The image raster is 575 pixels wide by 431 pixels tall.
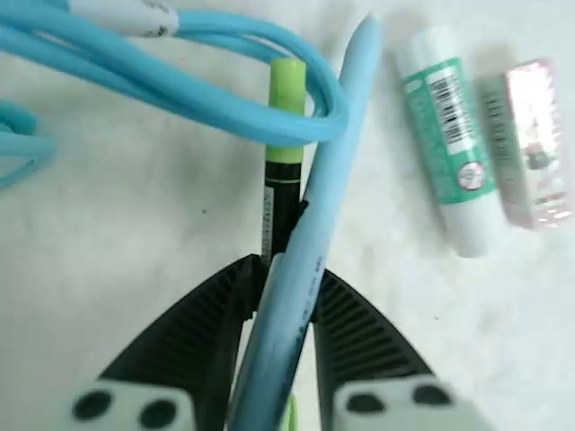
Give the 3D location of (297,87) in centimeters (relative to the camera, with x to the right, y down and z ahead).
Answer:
(0.0, -3.6, 11.4)

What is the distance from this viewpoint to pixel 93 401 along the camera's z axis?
75 millimetres

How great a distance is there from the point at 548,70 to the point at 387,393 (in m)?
0.136

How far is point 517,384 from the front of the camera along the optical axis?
175 mm

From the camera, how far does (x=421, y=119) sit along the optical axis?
15.2cm

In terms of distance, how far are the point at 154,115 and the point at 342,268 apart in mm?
96

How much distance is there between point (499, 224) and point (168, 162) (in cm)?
13.1

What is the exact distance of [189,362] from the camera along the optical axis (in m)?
0.089

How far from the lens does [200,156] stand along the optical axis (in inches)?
6.26

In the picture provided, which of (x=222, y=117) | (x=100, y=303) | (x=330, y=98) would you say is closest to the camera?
(x=222, y=117)

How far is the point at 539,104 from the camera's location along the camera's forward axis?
0.150m

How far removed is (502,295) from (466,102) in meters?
0.081

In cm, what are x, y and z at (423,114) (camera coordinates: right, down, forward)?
(4.7, -3.8, 15.1)

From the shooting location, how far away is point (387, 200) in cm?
16.3

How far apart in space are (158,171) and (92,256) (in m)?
0.044

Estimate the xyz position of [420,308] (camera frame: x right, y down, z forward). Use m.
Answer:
(0.052, 0.039, 0.169)

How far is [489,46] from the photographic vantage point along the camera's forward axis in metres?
0.157

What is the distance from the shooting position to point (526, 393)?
17.6cm

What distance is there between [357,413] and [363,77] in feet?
0.318

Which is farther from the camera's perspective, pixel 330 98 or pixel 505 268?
pixel 505 268

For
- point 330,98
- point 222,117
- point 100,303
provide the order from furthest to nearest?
point 100,303 > point 330,98 > point 222,117

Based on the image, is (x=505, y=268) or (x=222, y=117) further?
(x=505, y=268)
